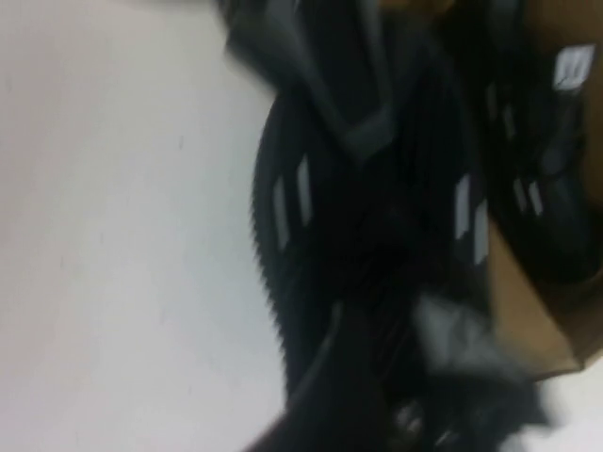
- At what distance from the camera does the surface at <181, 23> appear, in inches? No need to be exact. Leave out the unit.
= 19
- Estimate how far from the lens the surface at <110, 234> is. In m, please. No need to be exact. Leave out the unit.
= 0.42
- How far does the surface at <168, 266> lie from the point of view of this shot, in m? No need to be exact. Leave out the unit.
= 0.43
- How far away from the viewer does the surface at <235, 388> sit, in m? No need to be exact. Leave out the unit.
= 0.42
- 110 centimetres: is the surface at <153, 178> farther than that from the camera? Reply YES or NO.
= NO
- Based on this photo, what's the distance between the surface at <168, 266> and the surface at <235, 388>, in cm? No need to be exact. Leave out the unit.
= 10
